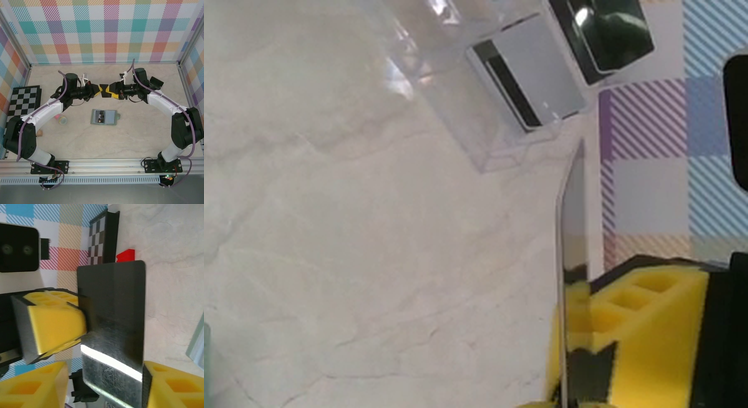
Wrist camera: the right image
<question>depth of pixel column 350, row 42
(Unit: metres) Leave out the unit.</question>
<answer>0.364</answer>
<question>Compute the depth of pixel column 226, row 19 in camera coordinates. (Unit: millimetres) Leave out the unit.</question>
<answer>300</answer>
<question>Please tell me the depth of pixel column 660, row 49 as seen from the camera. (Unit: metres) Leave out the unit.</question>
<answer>0.713</answer>
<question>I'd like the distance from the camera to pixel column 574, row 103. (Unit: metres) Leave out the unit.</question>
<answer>0.453</answer>
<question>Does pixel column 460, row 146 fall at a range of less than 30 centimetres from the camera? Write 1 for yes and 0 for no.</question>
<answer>0</answer>
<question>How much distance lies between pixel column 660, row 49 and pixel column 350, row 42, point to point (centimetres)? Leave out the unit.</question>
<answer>45.3</answer>
